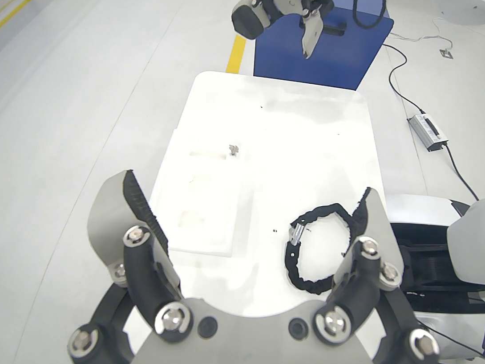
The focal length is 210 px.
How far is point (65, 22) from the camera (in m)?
1.866
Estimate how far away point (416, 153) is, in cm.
140.6
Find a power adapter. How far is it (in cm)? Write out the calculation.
Location: (433, 139)
Edge pixels: (416, 114), (440, 149)
Span in the image = √((440 - 416)² + (149 - 114)²) = 42 px
Actual span ≈ 28.7 cm
Distance from the camera = focal length · actual span / span in the image = 210 · 28.7 / 42 = 143.5 cm
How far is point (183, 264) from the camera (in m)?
0.454
